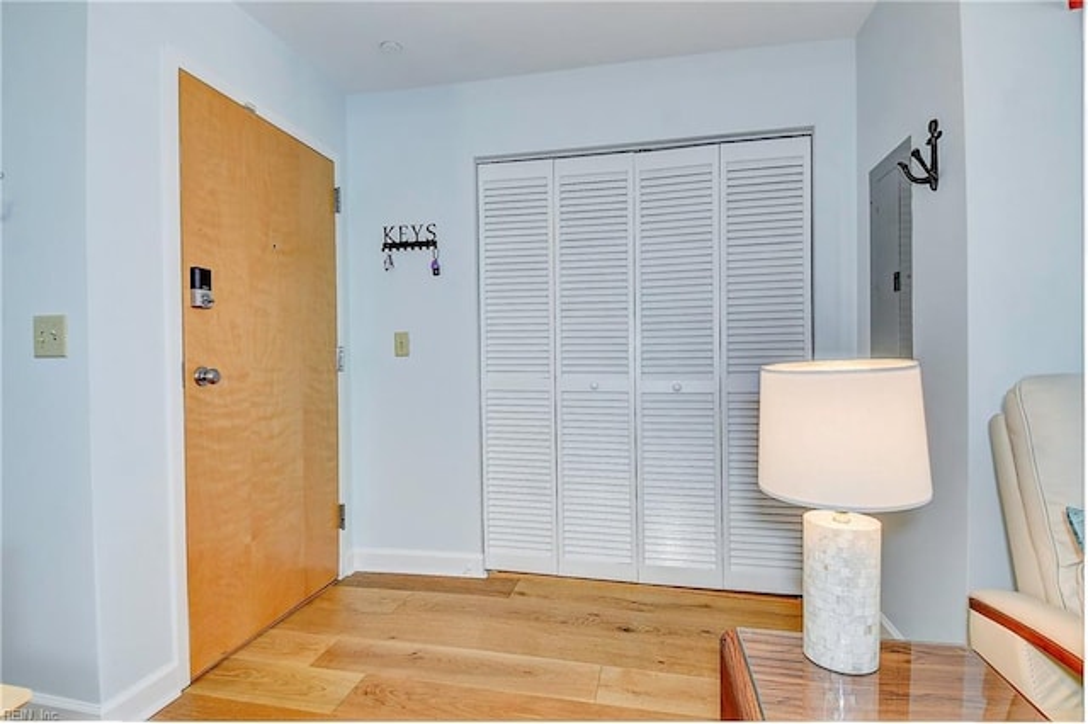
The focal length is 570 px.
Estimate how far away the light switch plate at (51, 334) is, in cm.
149.1
